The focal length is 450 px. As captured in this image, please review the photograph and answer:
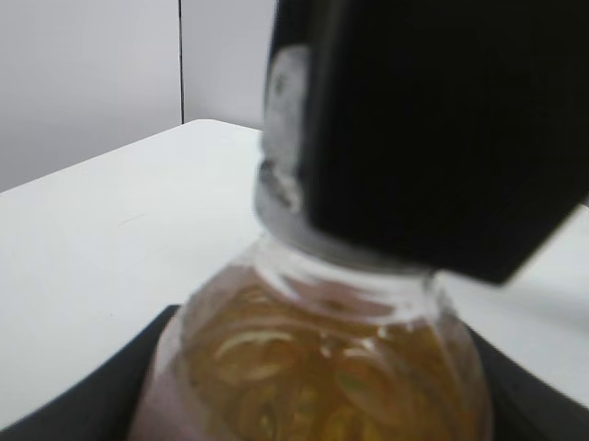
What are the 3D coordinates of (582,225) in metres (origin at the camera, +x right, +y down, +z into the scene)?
(0.273, 0.019, 0.433)

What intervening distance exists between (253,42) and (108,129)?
215 mm

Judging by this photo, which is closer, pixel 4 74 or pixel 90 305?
pixel 90 305

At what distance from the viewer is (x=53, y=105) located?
0.50 m

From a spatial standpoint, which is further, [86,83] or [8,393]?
[86,83]

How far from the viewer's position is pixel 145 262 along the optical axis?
12.59 inches

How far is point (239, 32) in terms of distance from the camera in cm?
58.8

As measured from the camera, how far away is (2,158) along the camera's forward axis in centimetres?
47.8

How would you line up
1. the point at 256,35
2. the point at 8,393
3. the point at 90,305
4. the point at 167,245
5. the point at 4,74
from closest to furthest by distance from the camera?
the point at 8,393
the point at 90,305
the point at 167,245
the point at 4,74
the point at 256,35

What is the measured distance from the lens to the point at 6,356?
0.775 ft

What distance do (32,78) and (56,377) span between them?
14.32 inches

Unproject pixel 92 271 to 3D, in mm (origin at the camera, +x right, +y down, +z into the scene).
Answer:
(-135, 44, 305)

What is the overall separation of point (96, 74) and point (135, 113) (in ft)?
0.25

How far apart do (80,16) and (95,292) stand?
1.158 feet

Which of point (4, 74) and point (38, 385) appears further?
point (4, 74)

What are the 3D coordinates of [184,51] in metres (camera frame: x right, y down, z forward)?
(-0.153, -0.215, 0.635)

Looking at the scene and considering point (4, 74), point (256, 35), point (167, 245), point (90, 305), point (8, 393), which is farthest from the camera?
point (256, 35)

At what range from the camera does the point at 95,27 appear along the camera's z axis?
0.52 m

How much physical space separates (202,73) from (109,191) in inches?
11.28

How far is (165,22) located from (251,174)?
26.9 cm

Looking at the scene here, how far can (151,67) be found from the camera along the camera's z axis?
59.8 cm

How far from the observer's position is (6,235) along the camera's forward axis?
1.093ft

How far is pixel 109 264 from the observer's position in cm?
31.4
